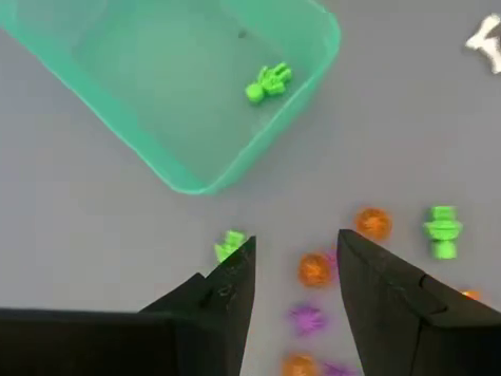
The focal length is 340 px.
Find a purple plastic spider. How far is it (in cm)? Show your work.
Position in the image: (310, 321)
Edge pixels: (301, 304), (314, 331)
Size in pixels = √((314 - 301)² + (331 - 304)²) = 30 px
Real size ≈ 1.9 cm
Distance = focal length × real size / size in pixels = 340 × 1.9 / 30 = 21.5 cm
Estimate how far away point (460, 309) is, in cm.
6.0
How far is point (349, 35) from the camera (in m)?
0.247
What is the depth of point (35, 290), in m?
0.242
